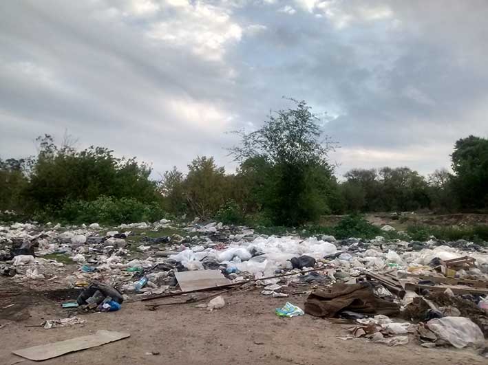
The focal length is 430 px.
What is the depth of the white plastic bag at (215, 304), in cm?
523.8
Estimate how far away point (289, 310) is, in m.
4.887
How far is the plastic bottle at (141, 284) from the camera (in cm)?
612.9
